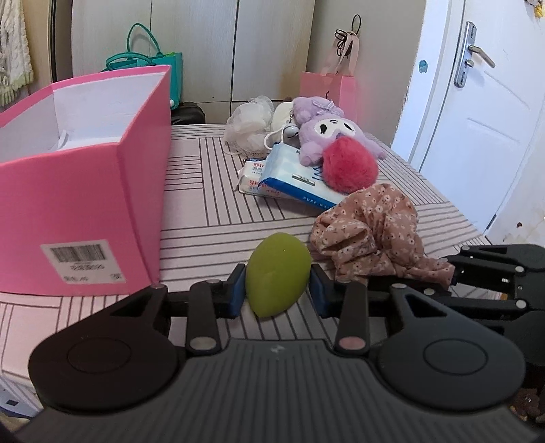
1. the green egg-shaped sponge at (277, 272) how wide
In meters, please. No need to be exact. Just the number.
0.04
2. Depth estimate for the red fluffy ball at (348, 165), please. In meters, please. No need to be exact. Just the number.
0.22
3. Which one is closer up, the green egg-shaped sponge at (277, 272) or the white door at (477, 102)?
green egg-shaped sponge
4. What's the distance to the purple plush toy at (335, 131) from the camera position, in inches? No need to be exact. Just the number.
10
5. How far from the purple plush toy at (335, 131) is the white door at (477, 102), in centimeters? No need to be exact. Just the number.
74
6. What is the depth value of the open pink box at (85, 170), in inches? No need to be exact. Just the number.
3
